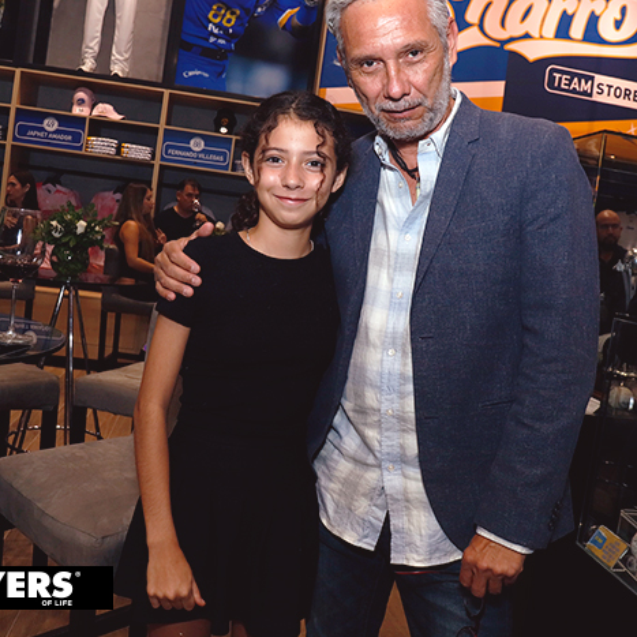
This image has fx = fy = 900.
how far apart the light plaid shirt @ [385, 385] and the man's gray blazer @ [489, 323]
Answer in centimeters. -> Best guess: 15.4 centimetres.
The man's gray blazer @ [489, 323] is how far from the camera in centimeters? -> Looks like 109.4 centimetres.
